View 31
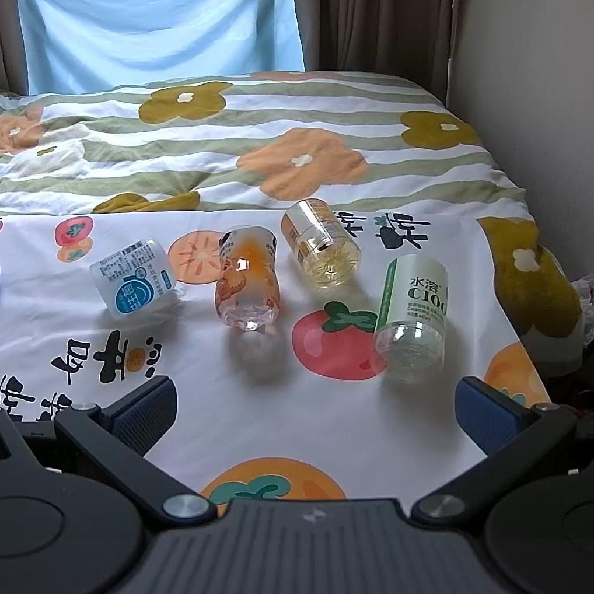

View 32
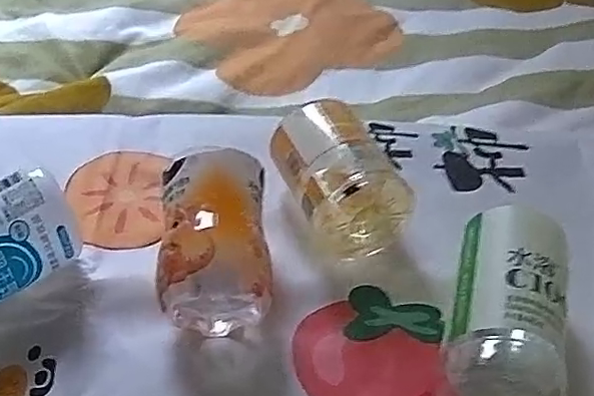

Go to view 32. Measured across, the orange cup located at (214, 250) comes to 5.3 cm.
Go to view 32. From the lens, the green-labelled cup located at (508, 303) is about 33.9 cm away.
